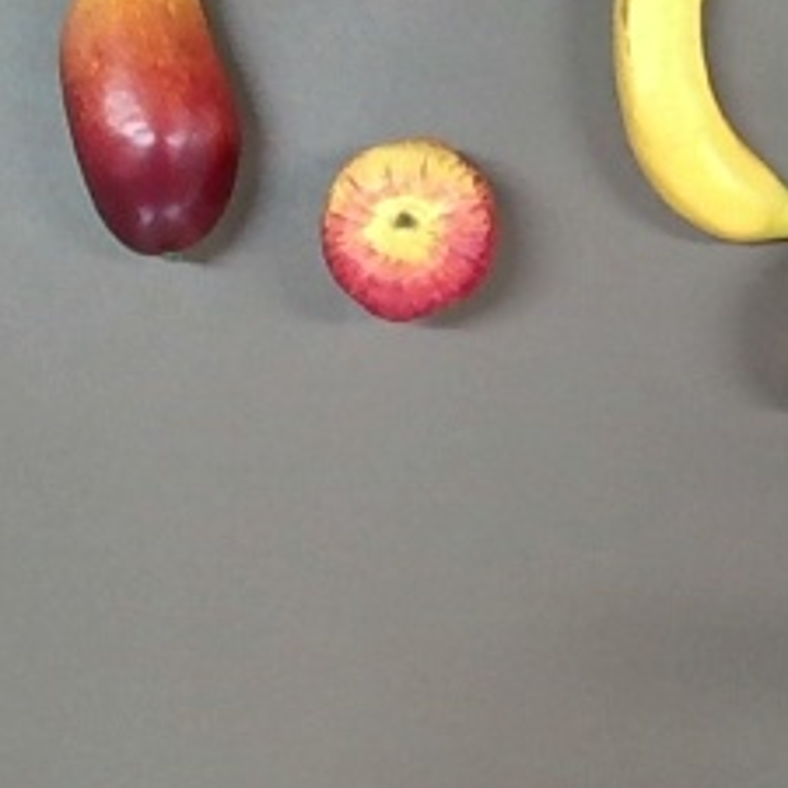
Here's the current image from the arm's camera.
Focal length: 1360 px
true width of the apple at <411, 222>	6.7 centimetres.
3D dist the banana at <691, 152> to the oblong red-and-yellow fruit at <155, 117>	21.1 centimetres.
